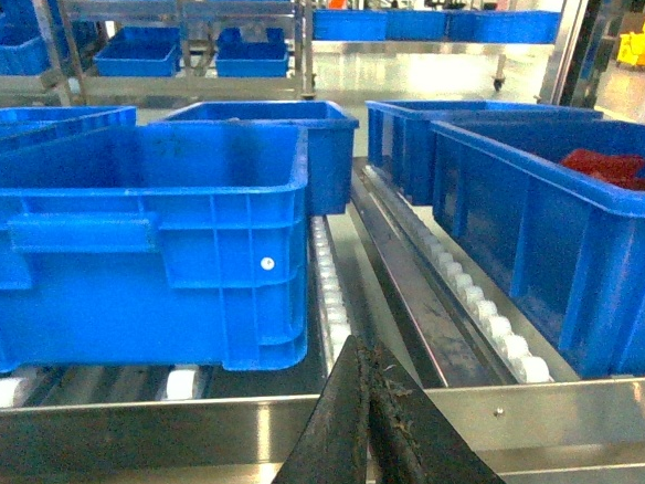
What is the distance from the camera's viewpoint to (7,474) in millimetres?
331

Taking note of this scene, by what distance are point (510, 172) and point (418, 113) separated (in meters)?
0.307

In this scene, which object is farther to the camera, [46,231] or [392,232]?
[392,232]

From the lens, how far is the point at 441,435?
0.229 ft

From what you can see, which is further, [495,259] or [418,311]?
[495,259]

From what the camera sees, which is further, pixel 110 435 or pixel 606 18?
pixel 606 18

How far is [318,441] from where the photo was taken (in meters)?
0.068

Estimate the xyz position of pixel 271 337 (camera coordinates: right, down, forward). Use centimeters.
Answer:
(-4.4, 8.1, 37.3)

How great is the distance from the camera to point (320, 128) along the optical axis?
0.739 meters

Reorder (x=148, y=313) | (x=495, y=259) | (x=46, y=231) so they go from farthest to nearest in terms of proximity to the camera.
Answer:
(x=495, y=259) > (x=148, y=313) > (x=46, y=231)

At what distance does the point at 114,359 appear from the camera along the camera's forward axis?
1.242ft

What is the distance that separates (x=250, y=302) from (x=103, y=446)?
0.154 meters

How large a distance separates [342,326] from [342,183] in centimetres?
38.3

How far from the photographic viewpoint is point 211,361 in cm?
38.3

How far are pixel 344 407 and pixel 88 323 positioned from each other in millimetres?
350

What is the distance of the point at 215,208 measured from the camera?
323mm

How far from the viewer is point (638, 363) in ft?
1.254

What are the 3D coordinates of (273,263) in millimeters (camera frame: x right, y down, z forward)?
(-39, 17, 350)

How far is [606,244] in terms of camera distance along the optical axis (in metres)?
0.348

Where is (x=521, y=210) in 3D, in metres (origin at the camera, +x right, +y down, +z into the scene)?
(0.213, -0.033, 0.476)

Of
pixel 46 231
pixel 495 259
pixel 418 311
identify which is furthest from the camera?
pixel 495 259

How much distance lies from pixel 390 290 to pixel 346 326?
8.6 centimetres

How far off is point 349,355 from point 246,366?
1.002ft
